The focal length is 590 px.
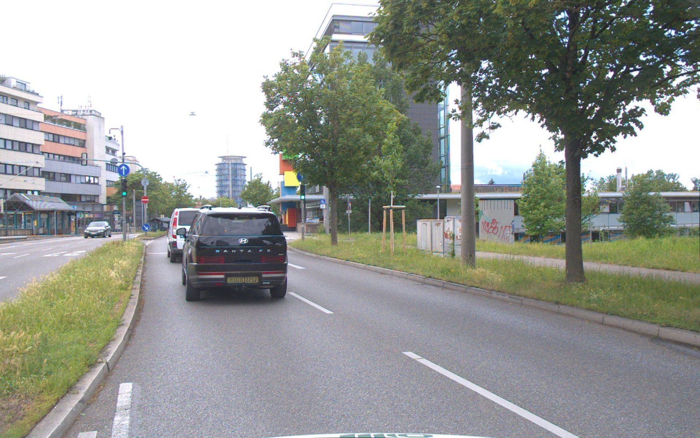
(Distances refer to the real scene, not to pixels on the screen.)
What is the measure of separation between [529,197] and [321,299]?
4205 centimetres

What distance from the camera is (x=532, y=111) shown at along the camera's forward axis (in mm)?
11180

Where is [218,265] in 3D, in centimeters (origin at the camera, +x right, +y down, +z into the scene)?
(-233, 80, 997)

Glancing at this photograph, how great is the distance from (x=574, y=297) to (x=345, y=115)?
16839 mm

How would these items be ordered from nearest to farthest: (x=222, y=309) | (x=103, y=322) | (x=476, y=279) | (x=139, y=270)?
1. (x=103, y=322)
2. (x=222, y=309)
3. (x=476, y=279)
4. (x=139, y=270)

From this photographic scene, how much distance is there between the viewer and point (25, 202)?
75.5m

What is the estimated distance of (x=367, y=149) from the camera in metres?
26.2

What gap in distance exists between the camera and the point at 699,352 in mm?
6733

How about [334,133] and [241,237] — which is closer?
[241,237]

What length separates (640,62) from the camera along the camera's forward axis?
38.8 ft

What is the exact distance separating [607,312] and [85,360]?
7.16m

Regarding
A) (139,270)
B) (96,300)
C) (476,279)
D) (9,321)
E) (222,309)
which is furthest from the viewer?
(139,270)

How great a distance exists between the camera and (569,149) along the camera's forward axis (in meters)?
11.7

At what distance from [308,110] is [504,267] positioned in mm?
13417

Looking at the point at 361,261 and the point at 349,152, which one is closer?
the point at 361,261

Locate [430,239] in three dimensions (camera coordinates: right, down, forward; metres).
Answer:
(2.63, 0.80, 20.62)

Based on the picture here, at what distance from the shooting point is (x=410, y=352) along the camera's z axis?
6.80 meters

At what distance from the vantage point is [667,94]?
1318cm

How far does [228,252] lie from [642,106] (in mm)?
8261

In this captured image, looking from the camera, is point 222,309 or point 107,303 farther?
point 222,309

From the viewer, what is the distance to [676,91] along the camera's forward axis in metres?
13.1

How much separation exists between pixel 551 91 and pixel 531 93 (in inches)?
14.2

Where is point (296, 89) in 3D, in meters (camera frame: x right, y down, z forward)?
(-2.84, -5.70, 28.09)
